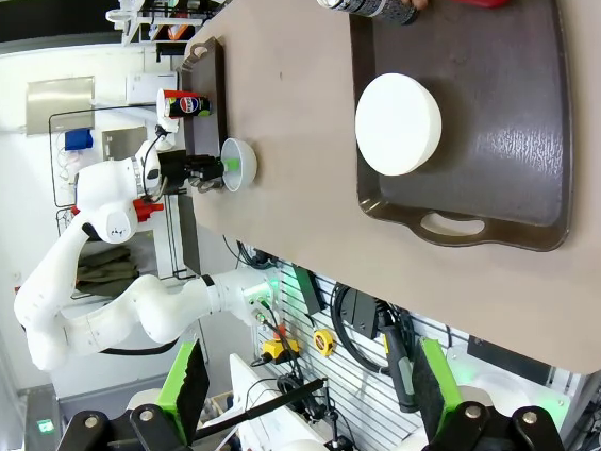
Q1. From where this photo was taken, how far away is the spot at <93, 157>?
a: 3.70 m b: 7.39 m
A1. a

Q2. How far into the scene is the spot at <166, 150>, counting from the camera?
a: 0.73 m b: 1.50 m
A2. a

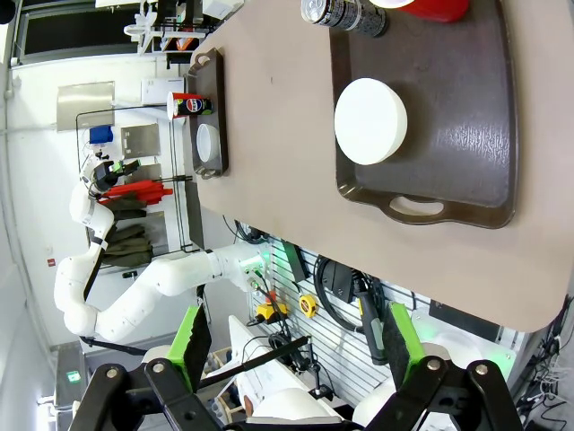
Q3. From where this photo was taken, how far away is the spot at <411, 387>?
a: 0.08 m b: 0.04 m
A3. a

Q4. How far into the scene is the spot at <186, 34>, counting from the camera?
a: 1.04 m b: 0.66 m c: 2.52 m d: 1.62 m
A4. c

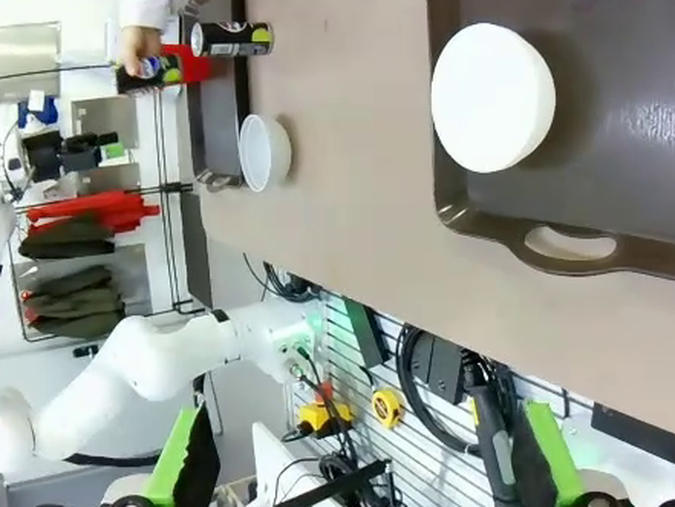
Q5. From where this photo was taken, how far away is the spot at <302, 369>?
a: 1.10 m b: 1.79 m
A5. a

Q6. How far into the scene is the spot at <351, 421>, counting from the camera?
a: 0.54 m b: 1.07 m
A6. b

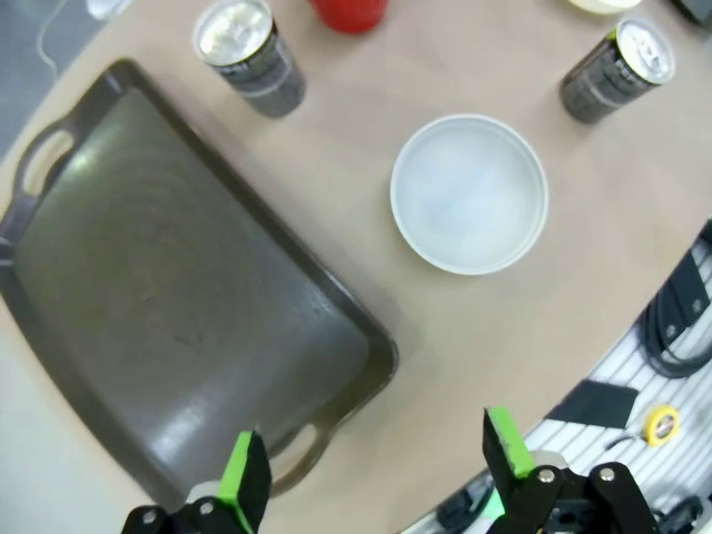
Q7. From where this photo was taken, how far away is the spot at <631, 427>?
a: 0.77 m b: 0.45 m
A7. b

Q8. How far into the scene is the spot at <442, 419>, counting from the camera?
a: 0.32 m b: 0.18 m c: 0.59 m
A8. a

